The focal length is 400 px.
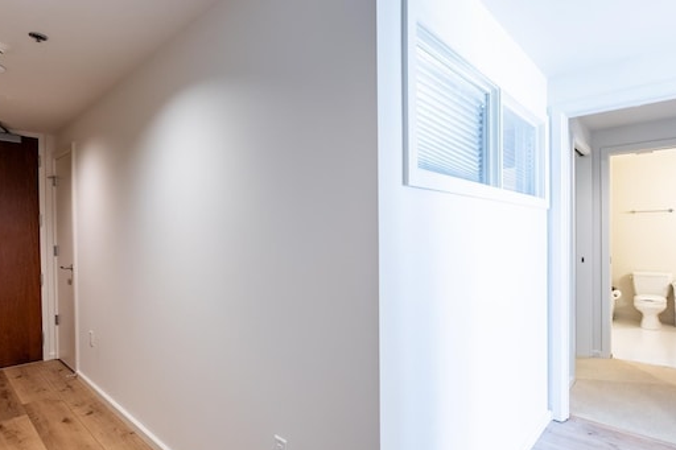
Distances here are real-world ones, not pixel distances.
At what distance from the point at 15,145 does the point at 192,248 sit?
325 cm

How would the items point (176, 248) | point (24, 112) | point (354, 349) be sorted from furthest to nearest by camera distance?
point (24, 112) > point (176, 248) > point (354, 349)

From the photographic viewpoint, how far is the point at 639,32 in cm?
200

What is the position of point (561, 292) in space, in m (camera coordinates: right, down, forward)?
(1.48, 0.45, 2.51)

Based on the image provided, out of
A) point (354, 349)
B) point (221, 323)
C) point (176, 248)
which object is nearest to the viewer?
point (354, 349)

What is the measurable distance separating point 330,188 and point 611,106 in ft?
6.80

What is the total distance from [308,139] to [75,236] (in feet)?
9.99

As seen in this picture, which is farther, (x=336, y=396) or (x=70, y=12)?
(x=70, y=12)

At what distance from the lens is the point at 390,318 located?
1216 millimetres

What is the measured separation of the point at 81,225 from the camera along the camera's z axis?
3.47 m

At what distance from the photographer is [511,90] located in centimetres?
208

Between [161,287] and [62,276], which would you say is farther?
[62,276]

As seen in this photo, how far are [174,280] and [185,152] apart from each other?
2.23 ft

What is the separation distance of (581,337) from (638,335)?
1327 millimetres

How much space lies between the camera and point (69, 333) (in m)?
3.87

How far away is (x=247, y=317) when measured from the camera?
1684 millimetres

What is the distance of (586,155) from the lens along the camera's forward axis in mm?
3925

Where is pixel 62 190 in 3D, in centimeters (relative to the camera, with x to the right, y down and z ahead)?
(-262, -32, 402)

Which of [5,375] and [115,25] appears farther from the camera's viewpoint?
[5,375]

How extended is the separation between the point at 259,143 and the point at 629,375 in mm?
3719

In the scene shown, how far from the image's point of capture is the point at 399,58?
1280mm

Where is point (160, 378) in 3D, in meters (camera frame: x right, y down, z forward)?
(-1.02, 0.89, 2.34)

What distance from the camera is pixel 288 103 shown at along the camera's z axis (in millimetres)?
1503
